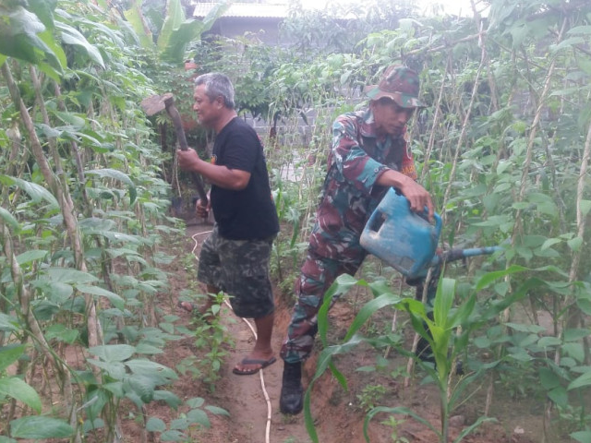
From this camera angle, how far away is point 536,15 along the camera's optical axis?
2.12 m

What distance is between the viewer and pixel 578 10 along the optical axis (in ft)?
6.84

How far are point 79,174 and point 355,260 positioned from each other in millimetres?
1667

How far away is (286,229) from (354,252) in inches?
132

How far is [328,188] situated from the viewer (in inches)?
121

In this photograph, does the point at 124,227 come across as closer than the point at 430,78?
Yes

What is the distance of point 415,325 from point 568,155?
2.09 metres

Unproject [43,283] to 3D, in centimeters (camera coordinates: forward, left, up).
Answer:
(135, 57, -14)

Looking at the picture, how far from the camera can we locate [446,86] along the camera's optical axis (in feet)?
12.4

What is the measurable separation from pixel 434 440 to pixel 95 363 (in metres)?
1.72

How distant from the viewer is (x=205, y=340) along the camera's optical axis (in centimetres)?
387

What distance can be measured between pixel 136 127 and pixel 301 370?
1.87m

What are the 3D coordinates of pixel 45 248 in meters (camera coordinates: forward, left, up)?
(2.38, 1.00, -0.11)

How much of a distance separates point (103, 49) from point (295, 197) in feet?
12.5

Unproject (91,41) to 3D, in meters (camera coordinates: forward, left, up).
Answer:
(2.19, 0.76, 0.68)

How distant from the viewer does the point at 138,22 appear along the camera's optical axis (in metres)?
7.75

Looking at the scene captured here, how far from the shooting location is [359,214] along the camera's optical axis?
3021 millimetres

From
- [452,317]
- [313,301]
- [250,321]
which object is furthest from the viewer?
[250,321]

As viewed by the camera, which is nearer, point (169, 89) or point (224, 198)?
point (224, 198)

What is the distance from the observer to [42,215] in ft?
7.99

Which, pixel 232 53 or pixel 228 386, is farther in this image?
pixel 232 53

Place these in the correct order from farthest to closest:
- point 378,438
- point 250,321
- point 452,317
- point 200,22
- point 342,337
point 200,22
point 250,321
point 342,337
point 378,438
point 452,317

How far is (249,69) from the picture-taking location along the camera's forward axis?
884cm
